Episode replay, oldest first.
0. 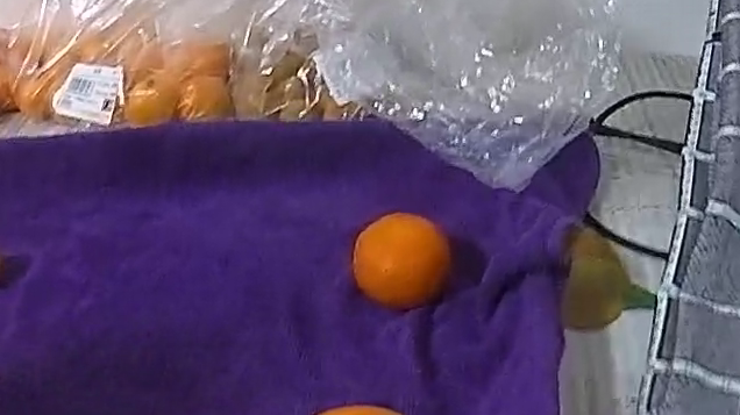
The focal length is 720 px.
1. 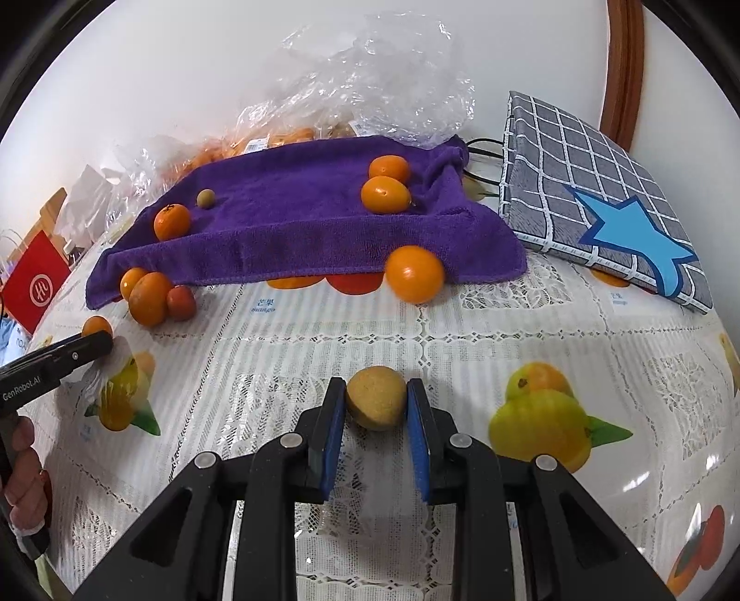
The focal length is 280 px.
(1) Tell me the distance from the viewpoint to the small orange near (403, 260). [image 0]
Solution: 28.2 centimetres
